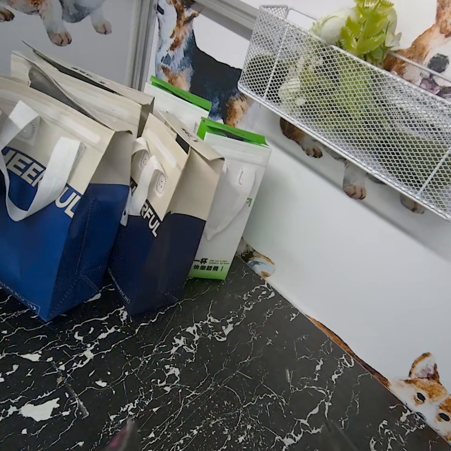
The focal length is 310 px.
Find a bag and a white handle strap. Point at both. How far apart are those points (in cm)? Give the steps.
Bag: pixel (37, 226), depth ~ 38.7 cm
White handle strap: pixel (21, 116), depth ~ 36.0 cm
Difference in the image plane ~ 11.6 cm
Depth difference = 38.7 - 36.0 = 2.7 cm
Total distance = sqrt(difference in the image plane**2 + depth difference**2) = sqrt(11.6**2 + 2.7**2) = 11.9 cm
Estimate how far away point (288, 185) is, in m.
0.644
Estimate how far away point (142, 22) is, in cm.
72.7
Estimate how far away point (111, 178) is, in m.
0.399
